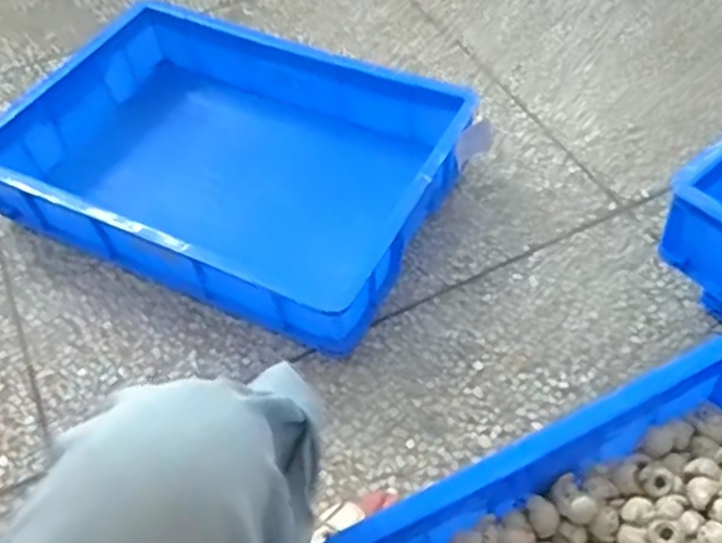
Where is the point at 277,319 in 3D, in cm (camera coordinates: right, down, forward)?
(-10.6, 6.1, 94.2)

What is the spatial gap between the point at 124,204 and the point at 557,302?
650 millimetres

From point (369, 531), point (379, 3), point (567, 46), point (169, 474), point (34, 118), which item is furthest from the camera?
point (379, 3)

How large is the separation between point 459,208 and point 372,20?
0.462m

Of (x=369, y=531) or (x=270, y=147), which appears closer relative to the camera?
(x=369, y=531)

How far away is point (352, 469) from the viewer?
0.815m

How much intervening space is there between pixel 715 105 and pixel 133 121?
90.3 centimetres

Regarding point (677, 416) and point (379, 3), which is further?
point (379, 3)

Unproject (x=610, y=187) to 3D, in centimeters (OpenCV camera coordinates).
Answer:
(35.9, -12.2, 102.9)

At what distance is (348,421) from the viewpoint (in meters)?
0.859

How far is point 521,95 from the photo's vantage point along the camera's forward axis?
1.157 metres

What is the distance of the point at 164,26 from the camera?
1.126 m

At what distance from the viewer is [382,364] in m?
0.902

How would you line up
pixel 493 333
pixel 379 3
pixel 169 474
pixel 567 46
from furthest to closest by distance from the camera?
pixel 379 3 > pixel 567 46 > pixel 493 333 > pixel 169 474

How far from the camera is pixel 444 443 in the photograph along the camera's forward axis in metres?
0.826

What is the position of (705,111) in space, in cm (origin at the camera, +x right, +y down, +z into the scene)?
(54.1, -25.1, 111.3)

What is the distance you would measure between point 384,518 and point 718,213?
1.493 ft

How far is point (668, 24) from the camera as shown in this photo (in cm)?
124.4

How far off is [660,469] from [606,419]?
5.9 cm

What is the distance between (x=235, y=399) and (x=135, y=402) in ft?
0.168

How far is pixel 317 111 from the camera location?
3.528ft

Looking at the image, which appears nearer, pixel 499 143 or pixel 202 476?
pixel 202 476

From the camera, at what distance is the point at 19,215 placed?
1.045 metres
